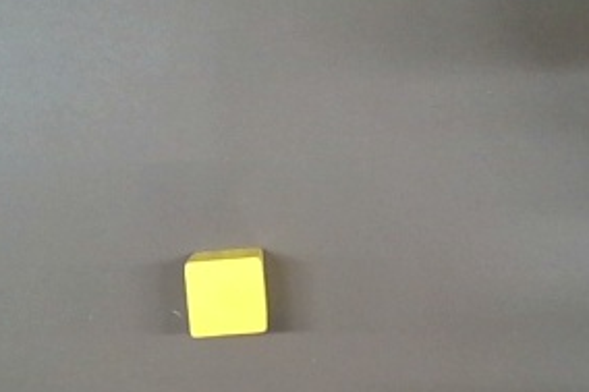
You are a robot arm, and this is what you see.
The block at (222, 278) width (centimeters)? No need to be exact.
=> 5 centimeters
